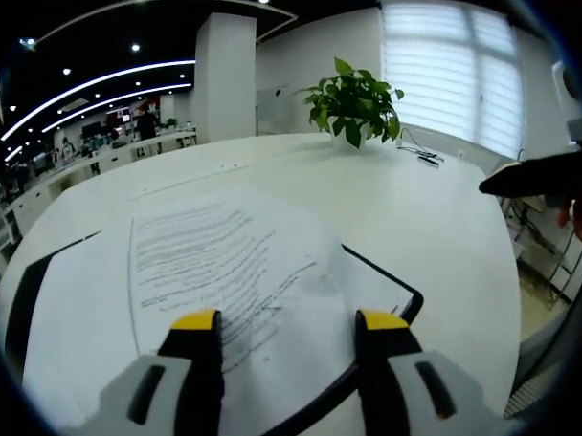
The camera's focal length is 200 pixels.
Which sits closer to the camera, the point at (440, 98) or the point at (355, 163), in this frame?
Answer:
the point at (355, 163)
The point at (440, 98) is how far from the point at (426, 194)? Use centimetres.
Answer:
200.3 centimeters
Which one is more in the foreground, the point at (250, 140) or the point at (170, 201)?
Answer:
the point at (170, 201)
